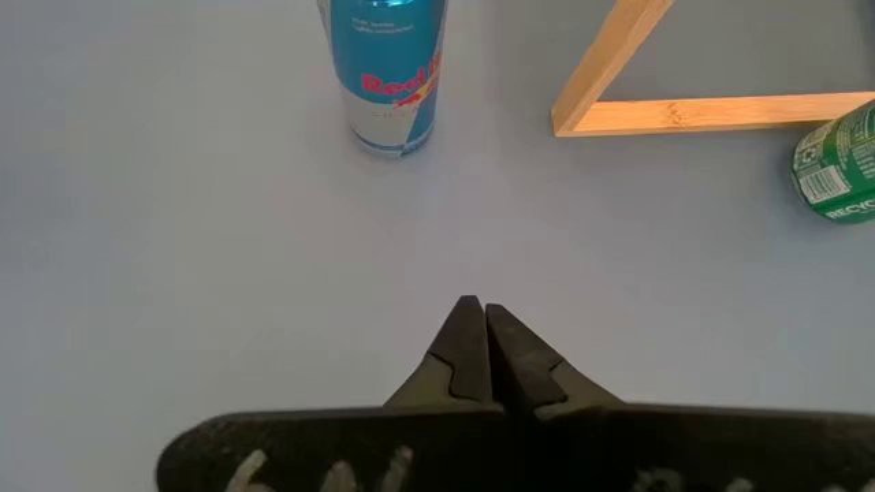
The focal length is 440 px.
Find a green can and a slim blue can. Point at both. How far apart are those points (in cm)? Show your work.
Green can: pixel (834, 159), depth ≈ 25.7 cm
Slim blue can: pixel (384, 33), depth ≈ 16.3 cm
Gap in the image plane ≈ 25.3 cm
Depth gap = 25.7 − 16.3 = 9.4 cm
Straight-line distance = √(gap in the image plane² + depth gap²) = √(25.3² + 9.4²) = 27.0 cm
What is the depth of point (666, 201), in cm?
28.1
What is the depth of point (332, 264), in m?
0.254
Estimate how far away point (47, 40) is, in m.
0.270
